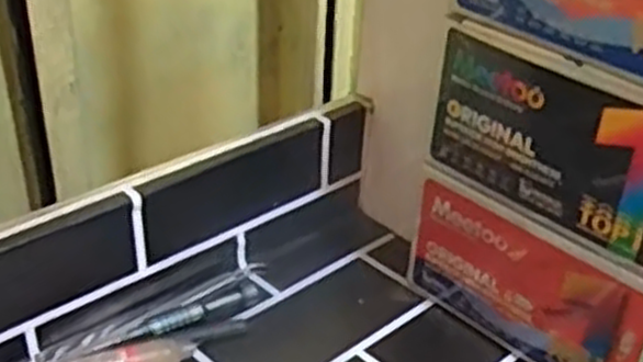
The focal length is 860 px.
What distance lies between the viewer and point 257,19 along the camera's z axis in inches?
42.56

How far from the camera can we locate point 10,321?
482 mm

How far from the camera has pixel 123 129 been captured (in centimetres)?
93.1

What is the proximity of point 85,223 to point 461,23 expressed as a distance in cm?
24.1

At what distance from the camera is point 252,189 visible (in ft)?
1.896

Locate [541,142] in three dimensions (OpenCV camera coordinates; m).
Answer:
(0.120, -0.021, 0.468)

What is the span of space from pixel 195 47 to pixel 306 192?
17.71 inches

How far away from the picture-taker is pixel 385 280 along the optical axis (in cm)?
59.8

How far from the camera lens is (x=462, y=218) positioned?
538mm

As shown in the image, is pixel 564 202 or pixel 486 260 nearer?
pixel 564 202

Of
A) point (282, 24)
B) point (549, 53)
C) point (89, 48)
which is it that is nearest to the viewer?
point (549, 53)

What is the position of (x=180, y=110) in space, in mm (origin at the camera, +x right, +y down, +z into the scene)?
(-160, -80, 1000)

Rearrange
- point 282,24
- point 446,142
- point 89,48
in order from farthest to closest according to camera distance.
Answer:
point 282,24 > point 89,48 > point 446,142

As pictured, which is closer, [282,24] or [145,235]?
[145,235]

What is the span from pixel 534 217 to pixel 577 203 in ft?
0.121

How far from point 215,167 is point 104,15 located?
0.392 m

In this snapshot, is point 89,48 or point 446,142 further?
point 89,48

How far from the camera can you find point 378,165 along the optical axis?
0.650 m

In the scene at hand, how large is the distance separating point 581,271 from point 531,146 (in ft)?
0.249

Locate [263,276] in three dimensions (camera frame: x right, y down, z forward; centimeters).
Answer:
(-4.0, 6.6, 59.6)

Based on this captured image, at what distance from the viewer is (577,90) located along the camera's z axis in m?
0.450

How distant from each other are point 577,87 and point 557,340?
0.511 ft

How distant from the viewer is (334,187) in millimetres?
632
